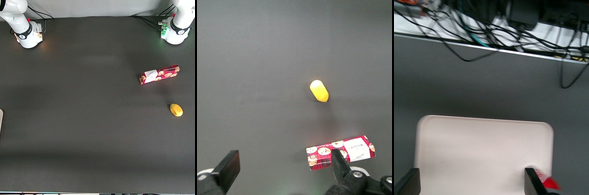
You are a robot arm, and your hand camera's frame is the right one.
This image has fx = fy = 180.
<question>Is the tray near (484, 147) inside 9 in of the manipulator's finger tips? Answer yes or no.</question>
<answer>No.</answer>
